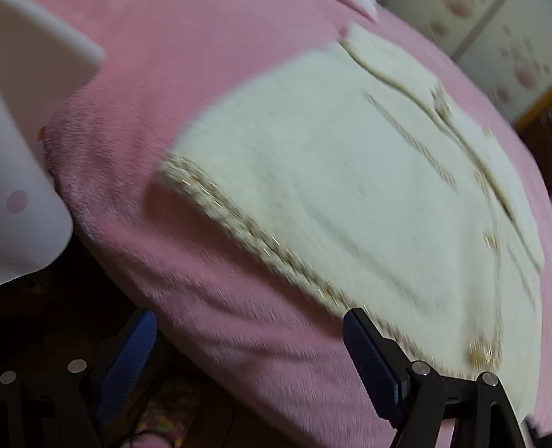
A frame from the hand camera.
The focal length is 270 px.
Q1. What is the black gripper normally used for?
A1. It is used for grasping and picking up objects.

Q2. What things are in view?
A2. Cream cloth, pink patterned fabric, white object at left, black gripper fingers

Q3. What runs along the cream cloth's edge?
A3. A decorative gold-toned trim runs along its edge.

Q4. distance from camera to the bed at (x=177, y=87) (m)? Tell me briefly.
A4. Around 0.190 metres.

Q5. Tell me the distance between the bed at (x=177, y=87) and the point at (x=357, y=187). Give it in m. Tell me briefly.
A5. 0.160 metres

